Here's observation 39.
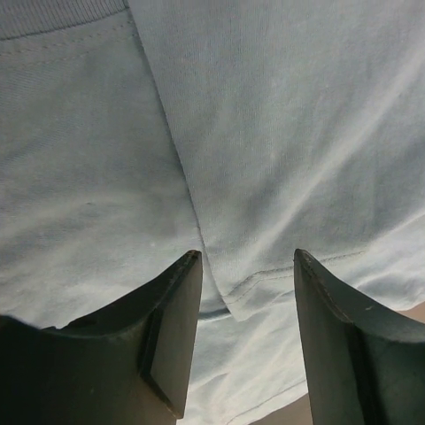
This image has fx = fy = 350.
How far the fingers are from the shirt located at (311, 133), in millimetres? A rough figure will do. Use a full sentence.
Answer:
Measured at the fingertips, my distance to the shirt located at (311, 133) is 61 millimetres.
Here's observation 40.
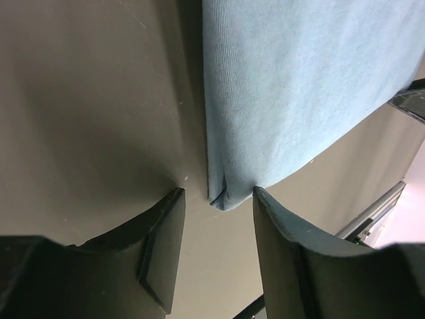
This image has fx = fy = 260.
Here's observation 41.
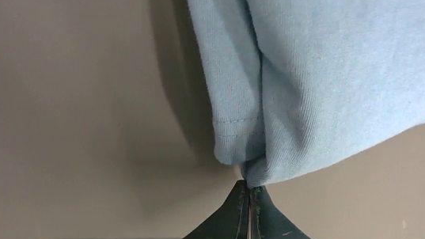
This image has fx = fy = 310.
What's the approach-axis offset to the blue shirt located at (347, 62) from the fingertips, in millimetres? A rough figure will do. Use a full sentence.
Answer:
Only counting the approach direction, the blue shirt located at (347, 62) is forward of the fingertip plane by 17 millimetres.
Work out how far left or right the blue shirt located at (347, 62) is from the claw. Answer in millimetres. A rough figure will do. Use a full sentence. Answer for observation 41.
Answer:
Compared with the fingertips, the blue shirt located at (347, 62) sits off to the side by 36 millimetres right.
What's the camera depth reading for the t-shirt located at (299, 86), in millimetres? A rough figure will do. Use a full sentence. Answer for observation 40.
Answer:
Measured from the camera, the t-shirt located at (299, 86) is 142 millimetres away.
